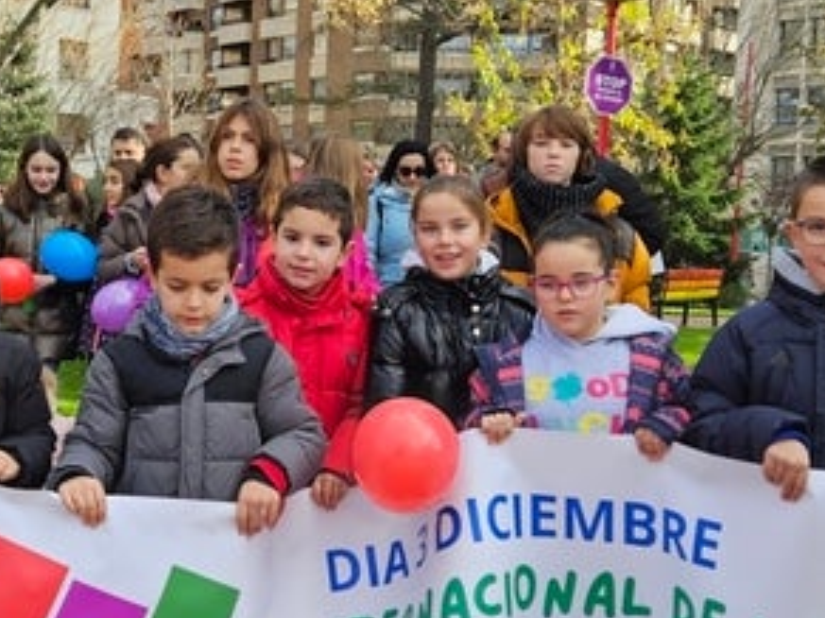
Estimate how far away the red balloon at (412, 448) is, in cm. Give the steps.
Edge pixels: (404, 397), (404, 513)
True span ≈ 24.1 cm
Span in pixels = 513 − 397 = 116 px
Focal length ≈ 1380 px
Depth = focal length × true span / span in pixels = 1380 × 24.1 / 116 = 286.7 cm
